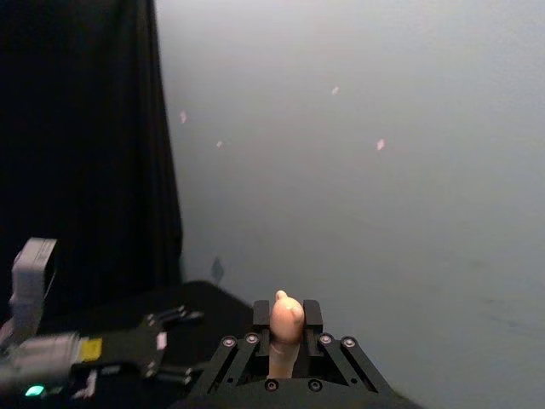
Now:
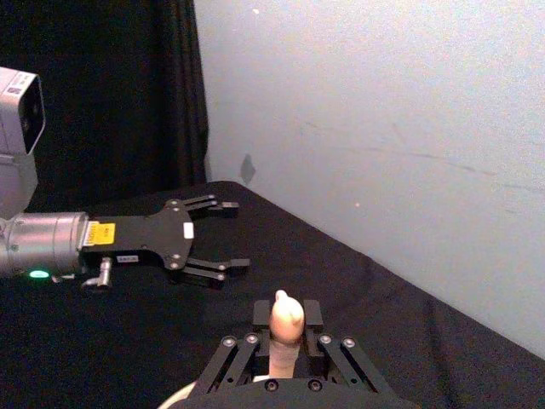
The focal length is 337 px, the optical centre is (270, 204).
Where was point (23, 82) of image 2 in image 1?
[47, 249]
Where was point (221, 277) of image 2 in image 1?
[187, 380]
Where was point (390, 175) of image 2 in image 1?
[330, 276]
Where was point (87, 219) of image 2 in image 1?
[78, 337]
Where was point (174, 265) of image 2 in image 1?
[149, 373]
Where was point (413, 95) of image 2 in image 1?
[337, 215]
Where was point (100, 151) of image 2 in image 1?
[81, 260]
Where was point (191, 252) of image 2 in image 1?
[163, 359]
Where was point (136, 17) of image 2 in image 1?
[120, 146]
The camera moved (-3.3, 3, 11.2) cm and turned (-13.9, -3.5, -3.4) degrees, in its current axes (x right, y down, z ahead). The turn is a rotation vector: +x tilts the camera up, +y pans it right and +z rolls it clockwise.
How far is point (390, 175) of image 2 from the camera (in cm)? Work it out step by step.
In image 1: (330, 276)
Lens distortion: small
Corrected for the turn = (330, 276) rotated by (13.9, 3.5, 3.4) degrees = (348, 198)
Parallax in x = 348 - 390 = -42 px
Pixels from centre = 348 - 270 = 78 px
Depth = (focal length · move right - pixels from centre · move ahead) / parallax = (337 · (-3.3) - 78 · 11.2) / (-42) = (-1112.1 - 873.6) / (-42) = -1985.7 / (-42) = 47.3 cm
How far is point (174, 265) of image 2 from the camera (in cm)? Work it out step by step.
In image 1: (149, 373)
Lens distortion: small
Corrected for the turn = (149, 373) rotated by (13.9, 3.5, 3.4) degrees = (174, 272)
Parallax in y = 272 - 265 = 7 px, too small to triangulate
Depth ≈ 29.3 cm
